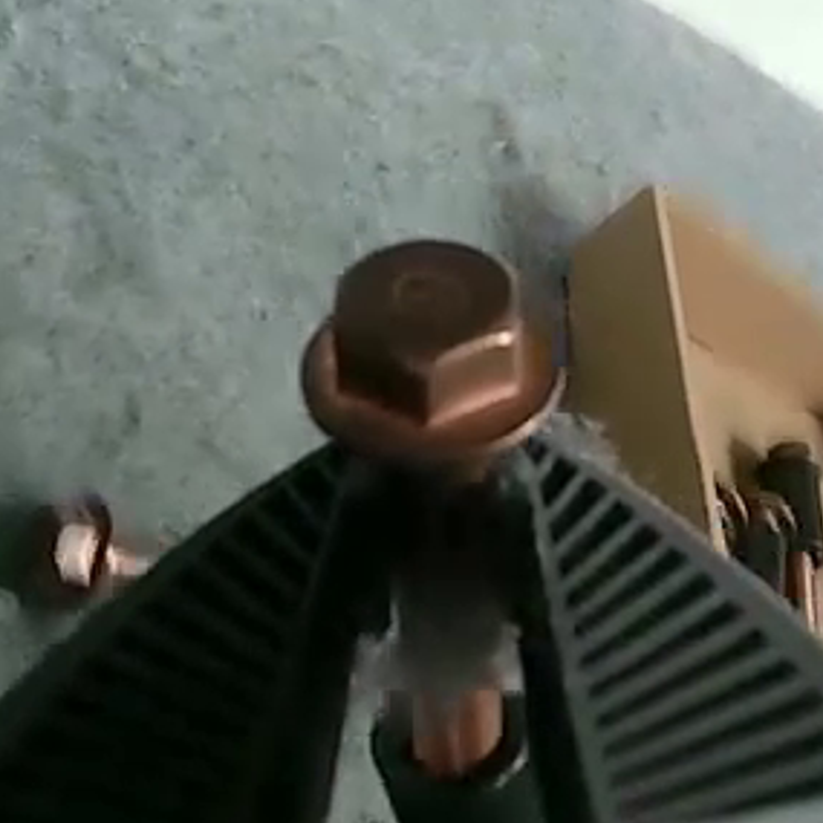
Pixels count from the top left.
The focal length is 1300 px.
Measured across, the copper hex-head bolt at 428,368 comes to 1.9cm.
